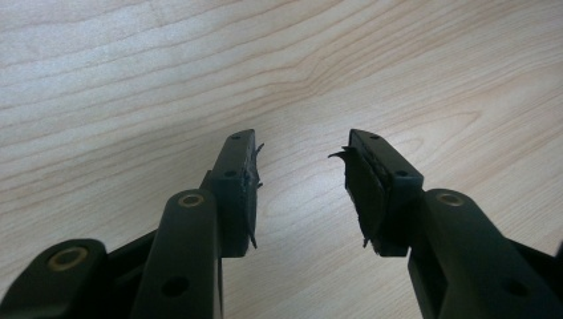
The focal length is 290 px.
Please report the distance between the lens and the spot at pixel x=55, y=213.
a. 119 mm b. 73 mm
a
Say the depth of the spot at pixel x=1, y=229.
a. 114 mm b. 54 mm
a
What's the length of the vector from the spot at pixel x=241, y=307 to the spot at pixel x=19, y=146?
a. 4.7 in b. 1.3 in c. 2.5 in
a
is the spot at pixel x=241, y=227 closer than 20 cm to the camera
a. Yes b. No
a
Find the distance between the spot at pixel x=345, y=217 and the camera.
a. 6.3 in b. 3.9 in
a
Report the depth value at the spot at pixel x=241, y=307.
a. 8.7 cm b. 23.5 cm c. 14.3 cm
c
